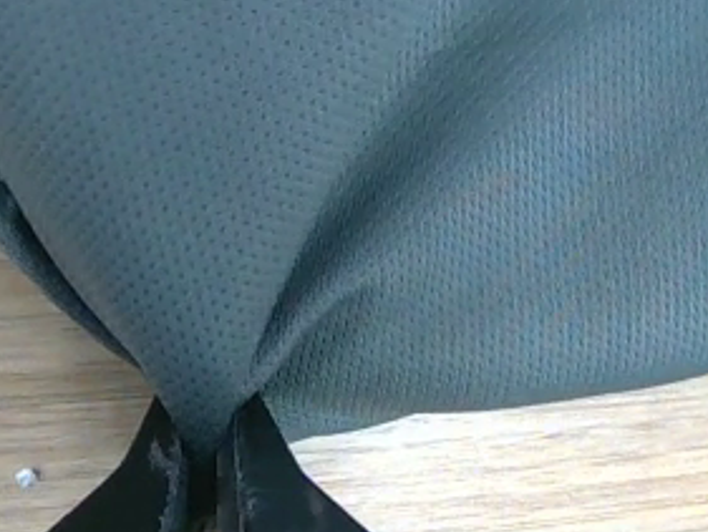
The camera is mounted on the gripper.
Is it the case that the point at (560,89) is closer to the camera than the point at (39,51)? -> no
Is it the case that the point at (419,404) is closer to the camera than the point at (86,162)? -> no
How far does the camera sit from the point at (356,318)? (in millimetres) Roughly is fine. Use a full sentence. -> The z-distance from the camera to the point at (356,318) is 133 millimeters.
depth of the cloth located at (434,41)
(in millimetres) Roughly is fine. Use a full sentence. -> The camera sees the cloth located at (434,41) at a depth of 130 millimeters.
